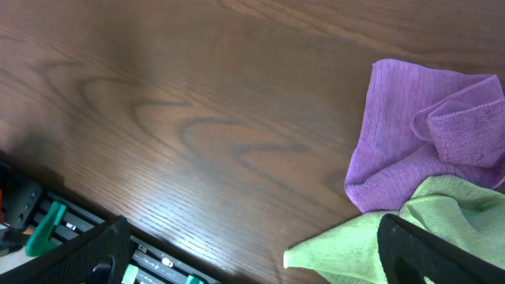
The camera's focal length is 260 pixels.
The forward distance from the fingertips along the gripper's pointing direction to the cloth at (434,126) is 0.201 metres.
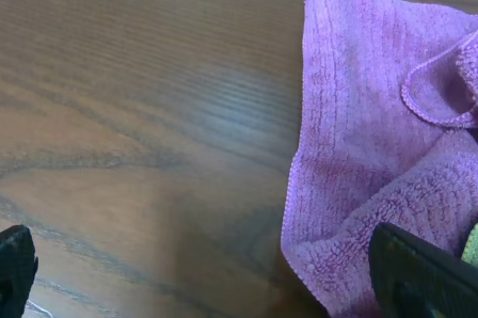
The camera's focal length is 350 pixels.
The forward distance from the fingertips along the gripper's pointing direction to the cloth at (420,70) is 0.142 metres.
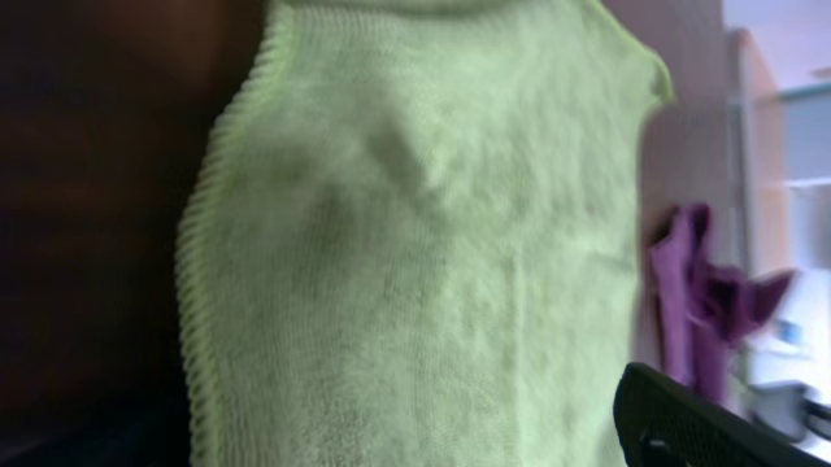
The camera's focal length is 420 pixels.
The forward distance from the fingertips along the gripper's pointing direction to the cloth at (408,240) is 0.056 metres.
